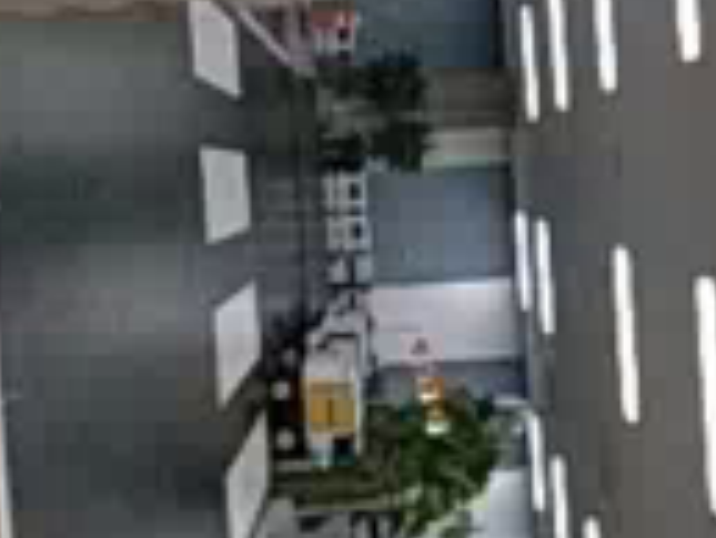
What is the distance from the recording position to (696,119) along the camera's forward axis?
6.432 metres

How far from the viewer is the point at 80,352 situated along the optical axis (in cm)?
403.7

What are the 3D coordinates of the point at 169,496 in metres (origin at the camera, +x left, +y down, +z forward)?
(0.846, 1.007, 5.377)

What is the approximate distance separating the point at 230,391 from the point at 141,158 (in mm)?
2595

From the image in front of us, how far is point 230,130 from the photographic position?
827.1cm

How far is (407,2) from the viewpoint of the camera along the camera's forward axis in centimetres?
957.7

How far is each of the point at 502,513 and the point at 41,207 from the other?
21.743ft

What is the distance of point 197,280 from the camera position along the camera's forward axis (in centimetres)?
653.2

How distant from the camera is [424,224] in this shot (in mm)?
9692

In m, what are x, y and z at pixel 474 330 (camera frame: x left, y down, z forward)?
(-0.912, 0.477, 9.731)

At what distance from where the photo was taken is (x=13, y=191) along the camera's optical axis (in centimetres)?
343.9

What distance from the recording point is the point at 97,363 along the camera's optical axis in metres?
4.257

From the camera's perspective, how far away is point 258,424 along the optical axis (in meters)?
8.547

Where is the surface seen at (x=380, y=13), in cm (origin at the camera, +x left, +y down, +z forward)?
(-16.7, -205.8, 960.5)
